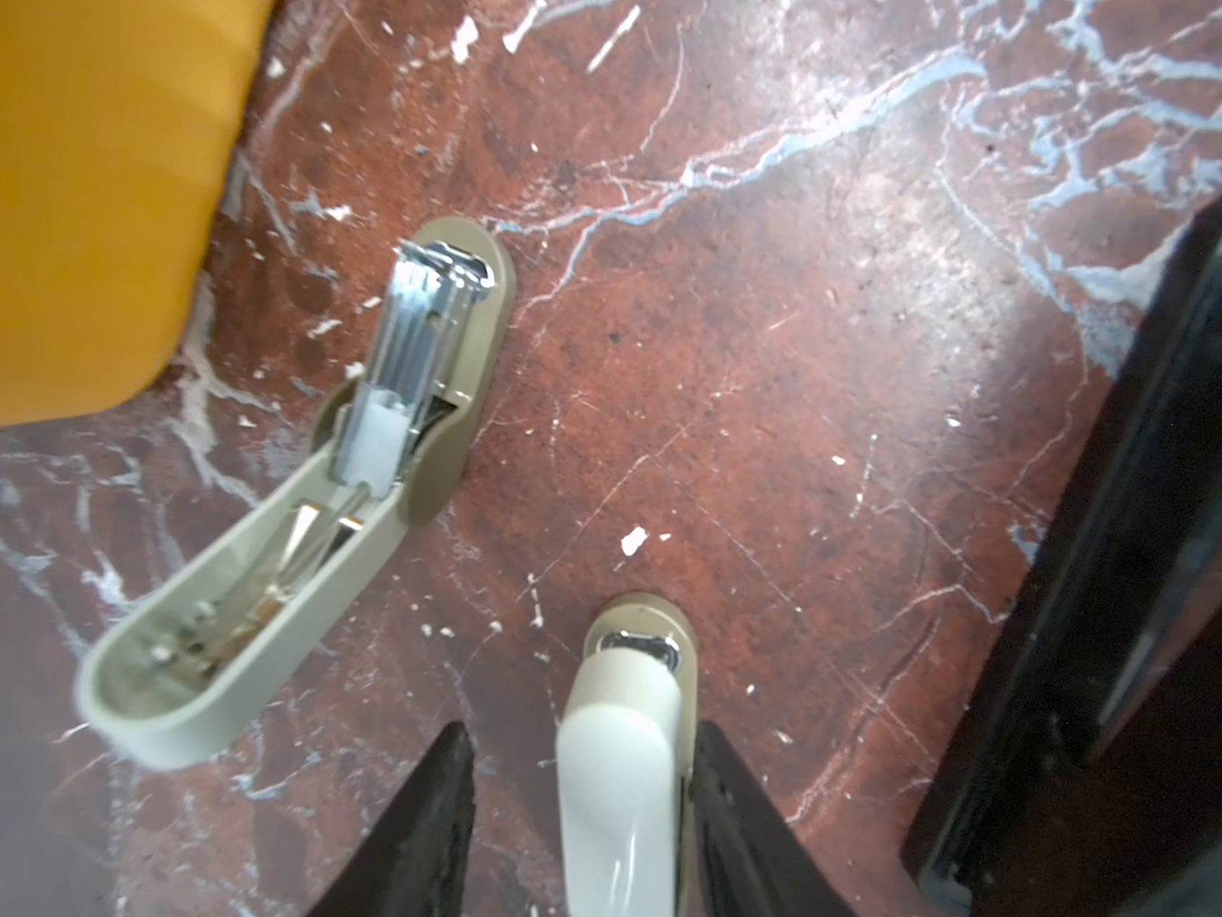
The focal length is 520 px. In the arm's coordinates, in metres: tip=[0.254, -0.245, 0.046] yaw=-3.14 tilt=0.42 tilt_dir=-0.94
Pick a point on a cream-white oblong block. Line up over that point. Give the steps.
Cream-white oblong block: at (625, 755)
Spot straight below the gripper: (616, 648)
Gap right in the picture ≈ 0.009 m
Gap up in the picture ≈ 0.006 m (measured parallel to the ground, though from here the point appears below the landing spot)
Picture right, in the arm's axes = (cos(yaw), sin(yaw)) = (cos(-3.14), sin(-3.14)) = (-1.000, -0.002)
Picture up, in the arm's axes = (-sin(yaw), cos(yaw)) = (0.002, -1.000)
Move = gap right × picture right + gap up × picture up = 0.009 × (-1.000, -0.002) + 0.006 × (0.002, -1.000) = (-0.009, -0.006) m
Target = tip + move = (0.254, -0.245) + (-0.009, -0.006) = (0.245, -0.251) m
Length of the move = √((-0.009)² + (-0.006)²) = 0.011 m
Lined up before moving (within 0.02 m)? 0.011 < 0.02, so yes
